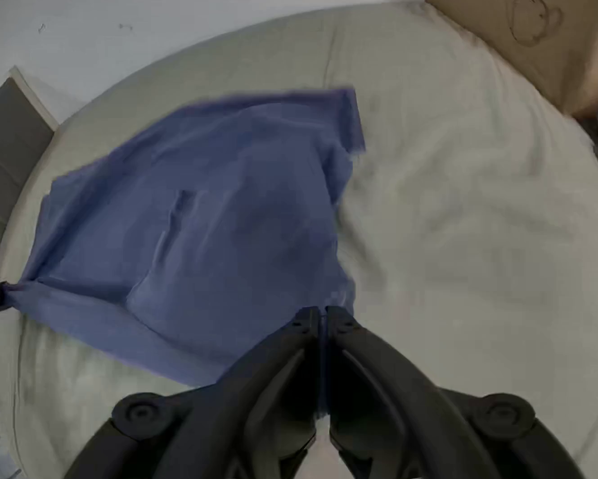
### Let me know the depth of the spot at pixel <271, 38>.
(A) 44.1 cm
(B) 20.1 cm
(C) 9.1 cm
(A)

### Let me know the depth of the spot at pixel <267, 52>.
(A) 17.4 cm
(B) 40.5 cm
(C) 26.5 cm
(B)

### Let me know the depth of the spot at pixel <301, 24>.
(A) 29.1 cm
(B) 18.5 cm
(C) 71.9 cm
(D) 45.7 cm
(D)

